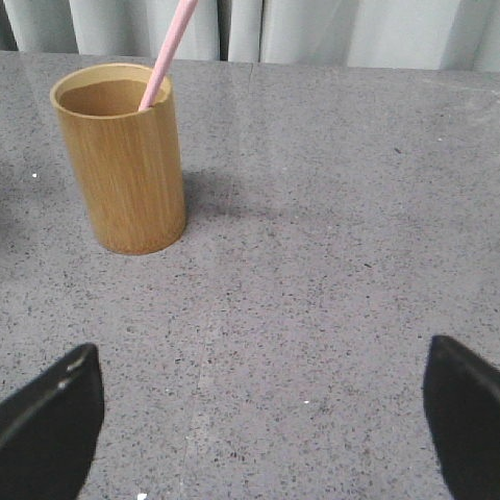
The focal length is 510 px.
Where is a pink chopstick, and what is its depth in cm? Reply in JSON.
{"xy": [183, 18], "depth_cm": 28.2}
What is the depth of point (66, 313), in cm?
37.8
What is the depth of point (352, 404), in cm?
33.0
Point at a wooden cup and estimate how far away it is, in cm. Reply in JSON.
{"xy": [123, 148], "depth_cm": 34.6}
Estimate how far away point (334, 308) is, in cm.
38.5
